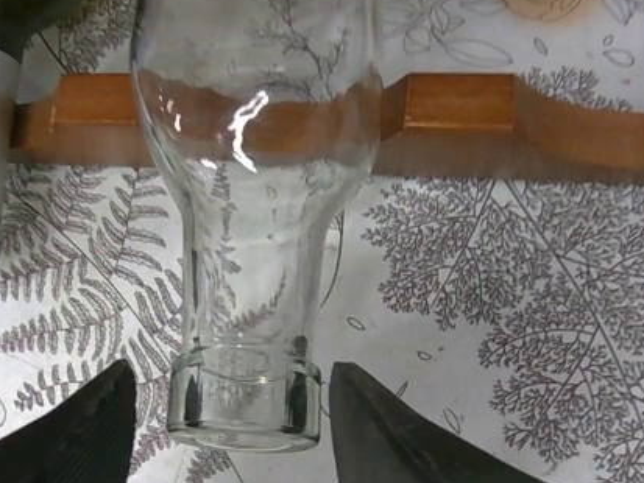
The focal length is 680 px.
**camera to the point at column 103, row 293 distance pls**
The point at column 103, row 293 appears at a camera distance of 21.1 cm.

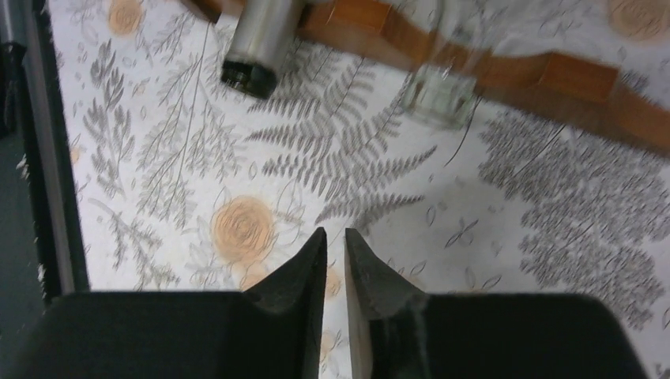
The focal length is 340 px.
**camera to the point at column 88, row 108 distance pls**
The point at column 88, row 108 appears at a camera distance of 23.5 cm.

